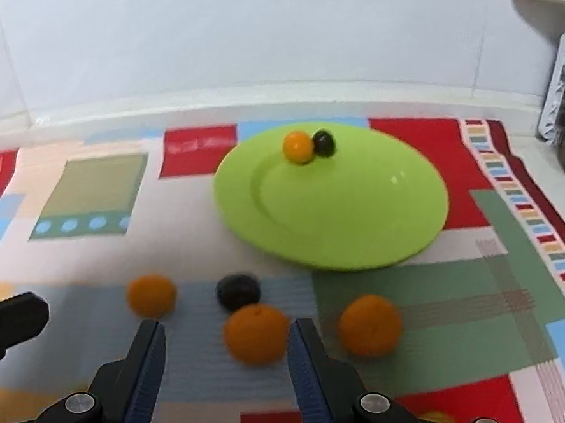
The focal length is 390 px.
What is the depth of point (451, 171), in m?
0.380
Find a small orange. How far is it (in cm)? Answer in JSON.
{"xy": [257, 330], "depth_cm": 22.8}
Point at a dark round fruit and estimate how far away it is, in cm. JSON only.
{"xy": [239, 290], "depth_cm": 26.4}
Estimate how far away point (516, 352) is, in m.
0.217
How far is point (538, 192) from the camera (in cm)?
34.5
